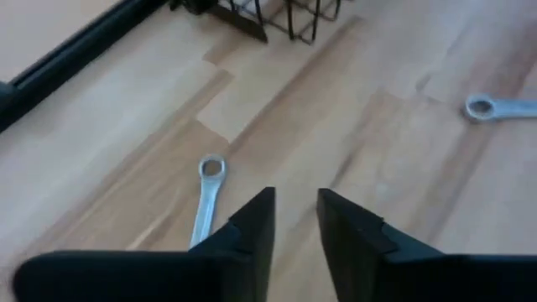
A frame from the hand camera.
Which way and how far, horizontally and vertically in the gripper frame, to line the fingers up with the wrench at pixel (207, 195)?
left: 5.6 cm and down: 4.0 cm

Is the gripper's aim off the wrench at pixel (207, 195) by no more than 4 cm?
no

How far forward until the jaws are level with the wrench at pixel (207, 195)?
7.8 cm

